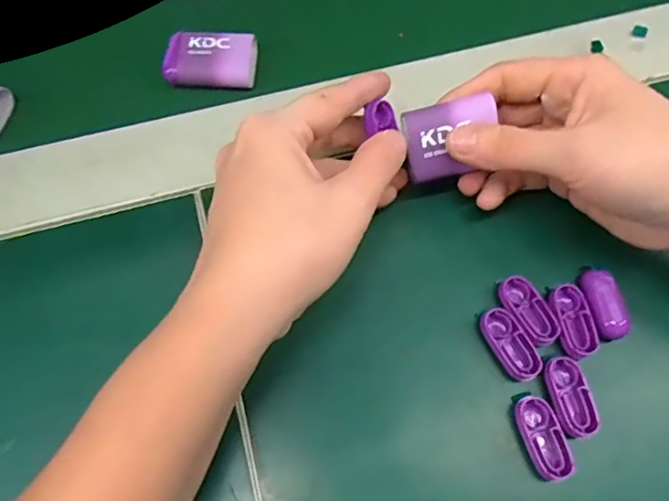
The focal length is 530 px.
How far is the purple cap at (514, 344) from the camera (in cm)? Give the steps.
Opposite edges: (487, 311), (533, 378)
Physical span: about 3.7 cm
Apparent span = sqrt((533 - 487)^2 + (378 - 311)^2) = 81 px
Depth = focal length * physical span / apparent span = 530 * 3.7 / 81 = 24.2 cm
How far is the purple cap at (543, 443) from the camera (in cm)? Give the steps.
Opposite edges: (525, 395), (561, 480)
Physical span: about 3.9 cm
Apparent span = sqrt((561 - 525)^2 + (480 - 395)^2) = 92 px
Depth = focal length * physical span / apparent span = 530 * 3.9 / 92 = 22.5 cm
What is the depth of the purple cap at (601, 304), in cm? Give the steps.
Opposite edges: (591, 268), (620, 338)
Physical span: about 3.5 cm
Apparent span = sqrt((620 - 591)^2 + (338 - 268)^2) = 76 px
Depth = focal length * physical span / apparent span = 530 * 3.5 / 76 = 24.4 cm
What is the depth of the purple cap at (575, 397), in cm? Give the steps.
Opposite edges: (554, 357), (586, 438)
Physical span: about 3.8 cm
Apparent span = sqrt((586 - 554)^2 + (438 - 357)^2) = 87 px
Depth = focal length * physical span / apparent span = 530 * 3.8 / 87 = 23.1 cm
